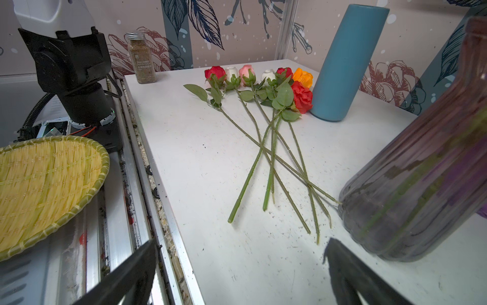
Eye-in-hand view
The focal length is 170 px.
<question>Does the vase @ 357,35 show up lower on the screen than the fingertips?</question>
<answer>no</answer>
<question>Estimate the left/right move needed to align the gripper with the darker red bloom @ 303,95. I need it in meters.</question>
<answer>right 0.152m</answer>
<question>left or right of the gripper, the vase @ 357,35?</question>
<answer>right</answer>
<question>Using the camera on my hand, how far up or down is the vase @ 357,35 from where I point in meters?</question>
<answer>up 0.123m</answer>
